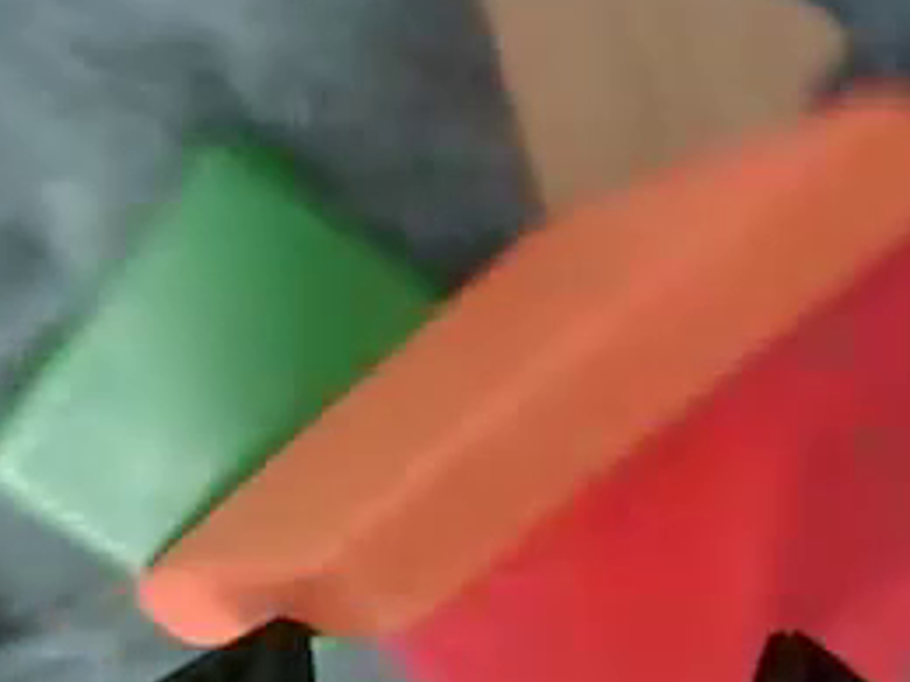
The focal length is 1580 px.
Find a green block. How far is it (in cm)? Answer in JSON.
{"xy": [180, 361], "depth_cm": 13.0}
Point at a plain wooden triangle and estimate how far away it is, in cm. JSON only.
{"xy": [635, 22], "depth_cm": 12.0}
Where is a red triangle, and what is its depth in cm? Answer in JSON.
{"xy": [757, 536], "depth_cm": 13.3}
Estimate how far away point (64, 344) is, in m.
0.133
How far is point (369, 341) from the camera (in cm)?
12.8
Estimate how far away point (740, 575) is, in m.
0.135
